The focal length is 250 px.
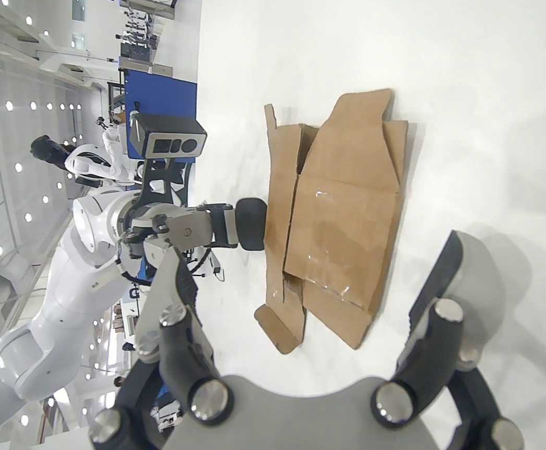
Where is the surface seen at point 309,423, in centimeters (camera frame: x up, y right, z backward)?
(-4.4, 0.8, -5.3)

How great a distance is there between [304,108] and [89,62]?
6485 mm

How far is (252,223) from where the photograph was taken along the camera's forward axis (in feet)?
0.896

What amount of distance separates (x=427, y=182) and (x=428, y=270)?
45 mm

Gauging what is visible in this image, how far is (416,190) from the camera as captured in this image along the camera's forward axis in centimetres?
12.6

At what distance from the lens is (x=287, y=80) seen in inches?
9.34

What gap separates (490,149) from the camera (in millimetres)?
95

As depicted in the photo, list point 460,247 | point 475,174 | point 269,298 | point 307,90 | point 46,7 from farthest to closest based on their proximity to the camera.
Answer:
point 46,7 → point 269,298 → point 307,90 → point 475,174 → point 460,247

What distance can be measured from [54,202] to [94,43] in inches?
128.28

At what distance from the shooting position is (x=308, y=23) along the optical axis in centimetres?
20.5

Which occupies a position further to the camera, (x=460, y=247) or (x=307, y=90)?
(x=307, y=90)

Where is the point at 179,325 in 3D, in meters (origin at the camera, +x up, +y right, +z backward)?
(-0.032, -0.029, -0.081)

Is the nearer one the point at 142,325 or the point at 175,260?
the point at 142,325

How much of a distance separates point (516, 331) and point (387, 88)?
0.135 m

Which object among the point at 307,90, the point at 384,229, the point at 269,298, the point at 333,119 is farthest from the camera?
the point at 269,298

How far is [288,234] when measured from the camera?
208 mm

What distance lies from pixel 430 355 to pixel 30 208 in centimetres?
700.5

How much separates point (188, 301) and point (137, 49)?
624.6 centimetres

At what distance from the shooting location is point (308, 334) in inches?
8.66

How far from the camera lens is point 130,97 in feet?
4.024

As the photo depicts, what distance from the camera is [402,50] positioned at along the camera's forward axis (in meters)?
0.131

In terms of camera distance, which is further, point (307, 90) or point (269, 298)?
point (269, 298)

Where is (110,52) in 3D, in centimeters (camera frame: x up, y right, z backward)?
(325.3, -304.0, -482.4)
